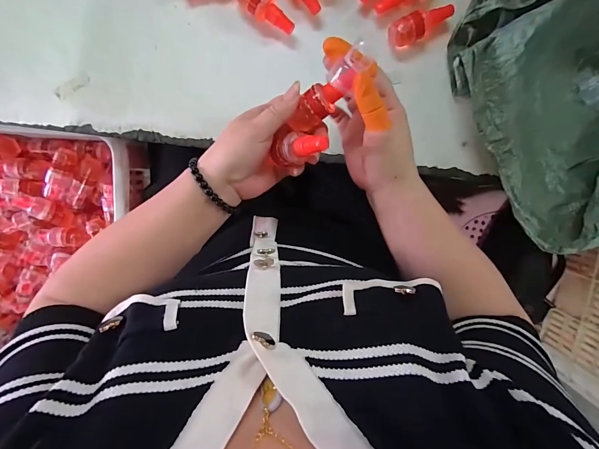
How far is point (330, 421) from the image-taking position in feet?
0.627

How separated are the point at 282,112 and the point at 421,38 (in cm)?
22.0

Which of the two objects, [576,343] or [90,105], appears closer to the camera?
[90,105]

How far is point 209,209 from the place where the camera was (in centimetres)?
32.5

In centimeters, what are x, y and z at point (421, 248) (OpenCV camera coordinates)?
(12.7, 2.5, 34.1)

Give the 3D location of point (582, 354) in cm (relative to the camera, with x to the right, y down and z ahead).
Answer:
(61.3, 28.3, 71.6)

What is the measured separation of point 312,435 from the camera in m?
0.183

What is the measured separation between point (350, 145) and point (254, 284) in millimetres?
186

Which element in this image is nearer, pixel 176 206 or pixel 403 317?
pixel 403 317

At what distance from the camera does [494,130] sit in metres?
0.401

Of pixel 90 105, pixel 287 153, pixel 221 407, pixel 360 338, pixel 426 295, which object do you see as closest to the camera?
pixel 221 407

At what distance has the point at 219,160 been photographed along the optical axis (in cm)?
30.7

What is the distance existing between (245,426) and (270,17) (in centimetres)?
40.6

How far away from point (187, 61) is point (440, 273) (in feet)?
1.262

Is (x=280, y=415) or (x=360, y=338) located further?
(x=360, y=338)

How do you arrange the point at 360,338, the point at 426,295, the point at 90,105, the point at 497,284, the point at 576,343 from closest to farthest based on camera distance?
the point at 360,338 → the point at 426,295 → the point at 497,284 → the point at 90,105 → the point at 576,343

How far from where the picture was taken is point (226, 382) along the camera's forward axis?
0.680 ft

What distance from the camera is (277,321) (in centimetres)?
24.6

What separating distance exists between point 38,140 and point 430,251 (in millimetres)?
589

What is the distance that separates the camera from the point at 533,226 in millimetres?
423

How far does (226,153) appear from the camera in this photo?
12.03 inches

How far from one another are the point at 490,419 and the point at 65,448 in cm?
23.2

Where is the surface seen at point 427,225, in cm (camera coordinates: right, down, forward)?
(13.2, 0.1, 34.1)
